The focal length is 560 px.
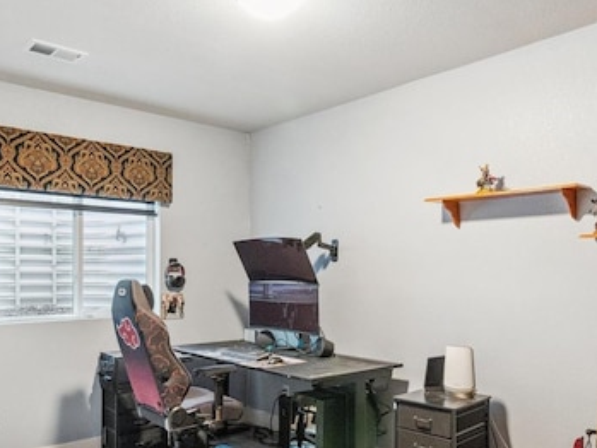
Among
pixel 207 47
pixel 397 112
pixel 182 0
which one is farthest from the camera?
pixel 397 112

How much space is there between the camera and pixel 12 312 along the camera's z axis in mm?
3794

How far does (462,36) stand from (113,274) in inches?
115

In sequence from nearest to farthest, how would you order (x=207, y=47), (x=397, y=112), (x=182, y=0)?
(x=182, y=0) < (x=207, y=47) < (x=397, y=112)

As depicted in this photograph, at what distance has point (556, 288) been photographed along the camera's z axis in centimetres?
282

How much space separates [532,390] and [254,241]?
215 cm

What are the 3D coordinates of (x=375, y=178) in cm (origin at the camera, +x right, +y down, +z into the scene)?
(54, -31, 385)

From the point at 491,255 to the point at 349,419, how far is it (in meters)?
1.33

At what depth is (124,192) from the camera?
13.7ft

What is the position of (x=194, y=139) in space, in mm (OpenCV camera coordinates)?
(-848, -685, 4701)

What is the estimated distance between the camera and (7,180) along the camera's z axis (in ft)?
12.0

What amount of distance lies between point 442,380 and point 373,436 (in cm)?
75

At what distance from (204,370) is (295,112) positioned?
6.96ft

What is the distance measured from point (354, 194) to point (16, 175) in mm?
2230

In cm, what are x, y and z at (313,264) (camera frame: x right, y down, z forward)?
(13, 32, 430)

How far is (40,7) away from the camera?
2720 millimetres

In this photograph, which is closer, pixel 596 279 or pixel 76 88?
pixel 596 279

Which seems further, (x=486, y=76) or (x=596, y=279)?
(x=486, y=76)

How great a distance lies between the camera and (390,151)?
376cm

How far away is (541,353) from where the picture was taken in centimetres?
285

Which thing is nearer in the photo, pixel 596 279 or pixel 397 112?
pixel 596 279

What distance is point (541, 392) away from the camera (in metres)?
2.83

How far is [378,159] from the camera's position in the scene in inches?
151
